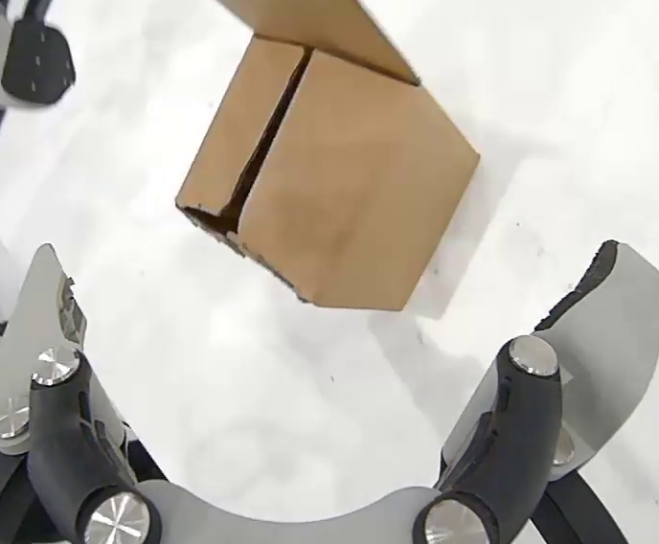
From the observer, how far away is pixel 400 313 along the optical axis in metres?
0.216

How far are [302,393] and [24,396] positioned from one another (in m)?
0.167

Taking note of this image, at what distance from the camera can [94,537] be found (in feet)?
0.185

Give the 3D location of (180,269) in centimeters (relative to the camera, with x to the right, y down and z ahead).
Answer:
(-10.1, 0.0, 29.6)

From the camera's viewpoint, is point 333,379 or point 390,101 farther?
point 333,379

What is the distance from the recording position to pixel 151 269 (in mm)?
311

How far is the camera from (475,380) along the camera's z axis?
0.197m

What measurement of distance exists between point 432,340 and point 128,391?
0.212 metres

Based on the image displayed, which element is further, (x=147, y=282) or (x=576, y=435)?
(x=147, y=282)

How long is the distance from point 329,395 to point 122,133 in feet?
0.855

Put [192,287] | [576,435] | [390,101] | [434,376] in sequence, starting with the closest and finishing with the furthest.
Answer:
[576,435], [390,101], [434,376], [192,287]

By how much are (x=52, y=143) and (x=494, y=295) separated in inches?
16.01

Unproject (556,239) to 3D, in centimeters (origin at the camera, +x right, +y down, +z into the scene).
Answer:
(8.8, -1.2, 18.5)

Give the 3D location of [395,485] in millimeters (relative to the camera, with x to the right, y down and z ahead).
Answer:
(26, 93, 211)

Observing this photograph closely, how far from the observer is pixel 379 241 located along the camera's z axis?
17.4cm

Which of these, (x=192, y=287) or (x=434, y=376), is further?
(x=192, y=287)

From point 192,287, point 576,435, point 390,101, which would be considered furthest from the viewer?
point 192,287

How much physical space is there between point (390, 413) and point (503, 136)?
133mm

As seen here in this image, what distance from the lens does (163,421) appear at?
289mm

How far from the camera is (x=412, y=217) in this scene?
182mm

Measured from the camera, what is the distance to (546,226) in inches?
7.34

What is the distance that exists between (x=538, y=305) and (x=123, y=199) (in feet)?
0.952

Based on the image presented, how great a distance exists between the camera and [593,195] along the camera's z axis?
0.178 meters
